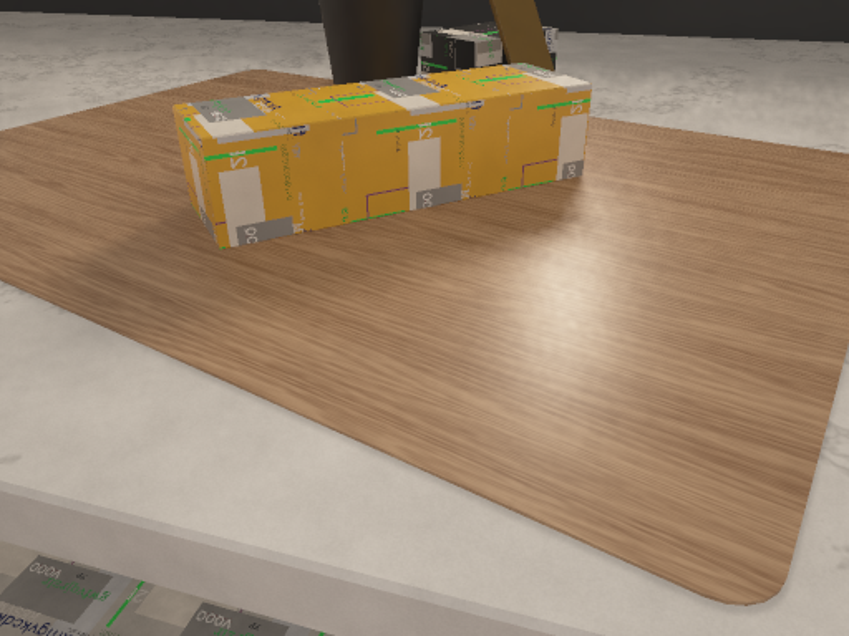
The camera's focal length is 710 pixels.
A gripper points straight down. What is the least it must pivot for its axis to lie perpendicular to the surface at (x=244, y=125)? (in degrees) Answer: 1
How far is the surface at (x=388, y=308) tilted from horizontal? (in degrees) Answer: 0
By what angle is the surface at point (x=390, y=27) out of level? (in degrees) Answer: 84
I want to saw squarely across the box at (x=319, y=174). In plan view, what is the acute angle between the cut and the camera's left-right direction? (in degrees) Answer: 63
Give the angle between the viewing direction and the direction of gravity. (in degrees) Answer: 59
